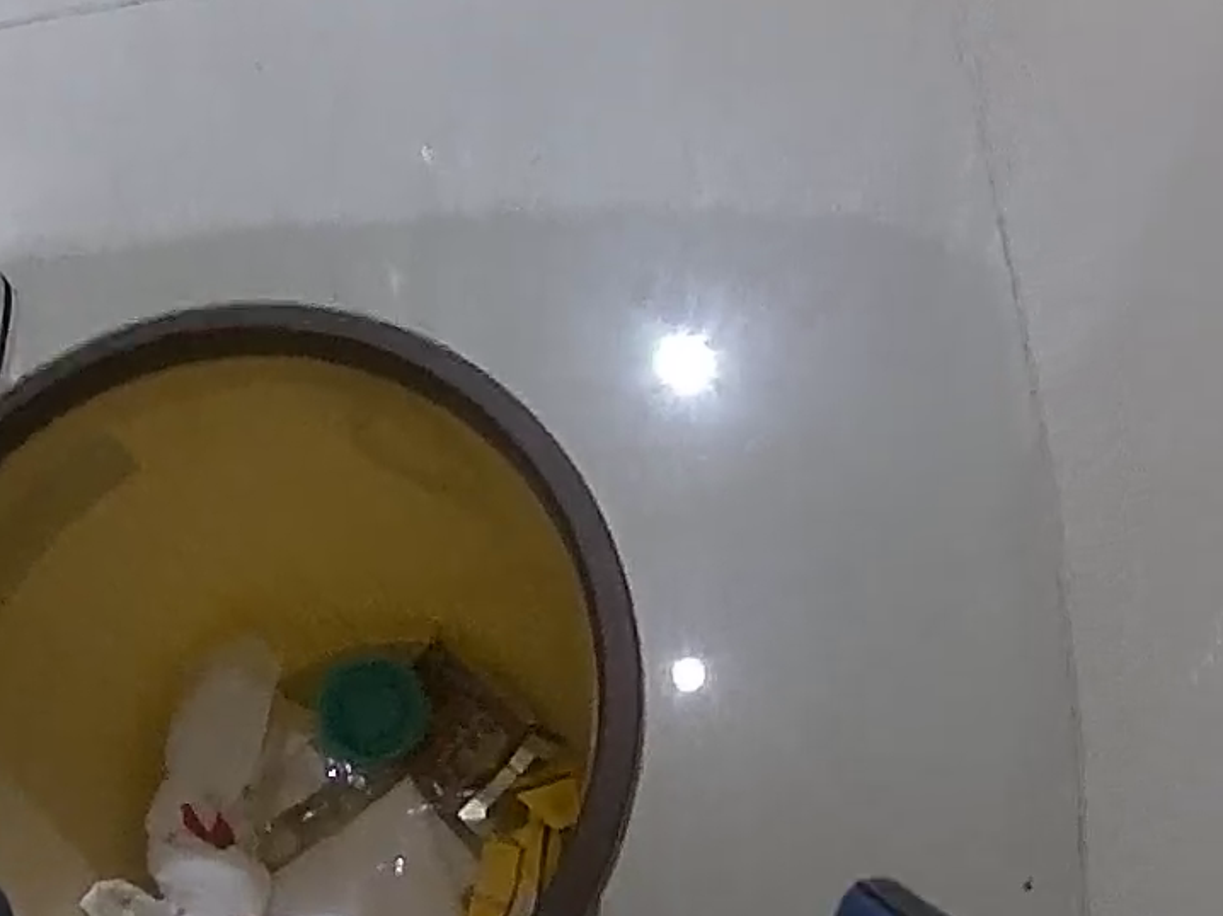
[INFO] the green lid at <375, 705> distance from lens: 58 centimetres
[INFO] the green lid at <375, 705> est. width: 5 centimetres
